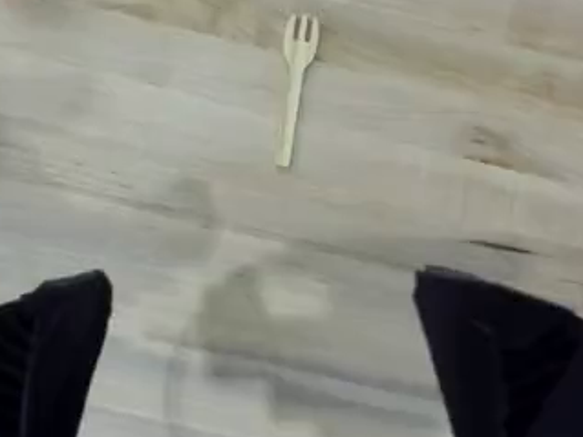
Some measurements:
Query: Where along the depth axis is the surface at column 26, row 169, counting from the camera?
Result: About 47.6cm from the camera.
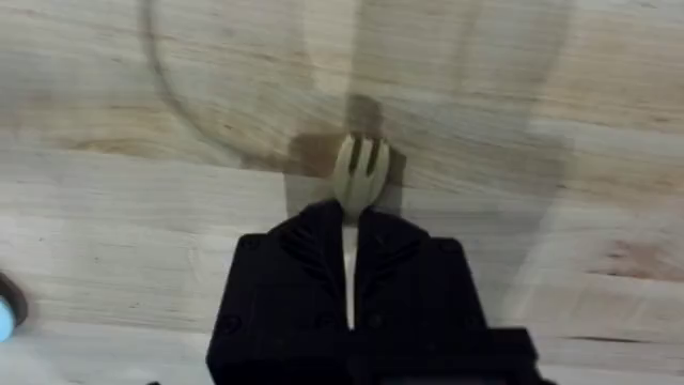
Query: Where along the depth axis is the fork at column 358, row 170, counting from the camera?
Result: About 19.9cm from the camera.
